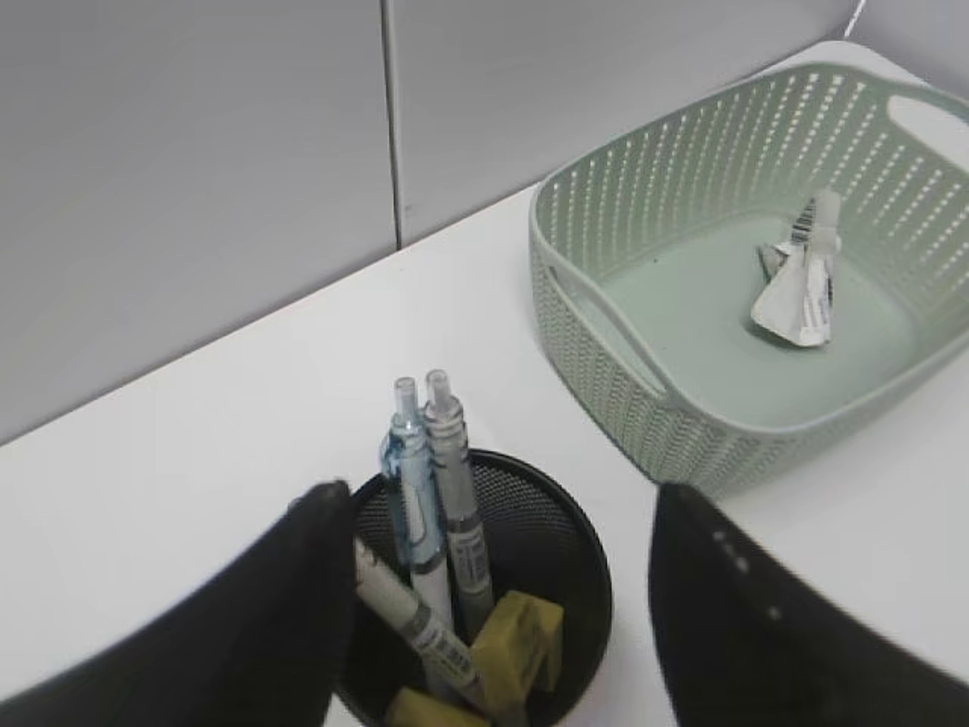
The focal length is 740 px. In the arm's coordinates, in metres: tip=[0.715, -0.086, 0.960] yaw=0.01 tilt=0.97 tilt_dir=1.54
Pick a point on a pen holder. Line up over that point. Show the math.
Pen holder: at (547, 553)
Where the gripper would land: (472, 690)
Error right in the picture ≈ 0.021 m
Error up in the picture ≈ 0.035 m
Picture right, in the arm's axes = (cos(yaw), sin(yaw)) = (cos(0.01), sin(0.01)) = (1.000, 0.010)
Picture up, in the arm's axes = (-sin(yaw), cos(yaw)) = (-0.010, 1.000)
Move = error right × picture right + error up × picture up = 0.021 × (1.000, 0.010) + 0.035 × (-0.010, 1.000) = (0.021, 0.035) m
New position = tip + move = (0.715, -0.086) + (0.021, 0.035) = (0.736, -0.051) m
Length of the move = √(0.021² + 0.035²) = 0.041 m
Lined up already (within 0.02 m)? 0.041 ≥ 0.02, so no
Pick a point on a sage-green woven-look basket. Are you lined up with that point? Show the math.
Sage-green woven-look basket: at (651, 227)
Where the gripper would land: (472, 690)
Error right in the picture ≈ 0.092 m
Error up in the picture ≈ 0.228 m
Picture right, in the arm's axes = (cos(yaw), sin(yaw)) = (cos(0.01), sin(0.01)) = (1.000, 0.010)
Picture up, in the arm's axes = (-sin(yaw), cos(yaw)) = (-0.010, 1.000)
Move = error right × picture right + error up × picture up = 0.092 × (1.000, 0.010) + 0.228 × (-0.010, 1.000) = (0.090, 0.229) m
New position = tip + move = (0.715, -0.086) + (0.090, 0.229) = (0.805, 0.143) m
Length of the move = √(0.090² + 0.229²) = 0.246 m
Lined up (within 0.02 m)? 0.246 ≥ 0.02, so no
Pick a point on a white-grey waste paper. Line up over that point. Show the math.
White-grey waste paper: at (792, 306)
Where the gripper would land: (472, 690)
Error right in the picture ≈ 0.155 m
Error up in the picture ≈ 0.180 m
Picture right, in the arm's axes = (cos(yaw), sin(yaw)) = (cos(0.01), sin(0.01)) = (1.000, 0.010)
Picture up, in the arm's axes = (-sin(yaw), cos(yaw)) = (-0.010, 1.000)
Move = error right × picture right + error up × picture up = 0.155 × (1.000, 0.010) + 0.180 × (-0.010, 1.000) = (0.153, 0.182) m
New position = tip + move = (0.715, -0.086) + (0.153, 0.182) = (0.868, 0.096) m
Length of the move = √(0.153² + 0.182²) = 0.238 m
Lined up already (within 0.02 m)? 0.238 ≥ 0.02, so no
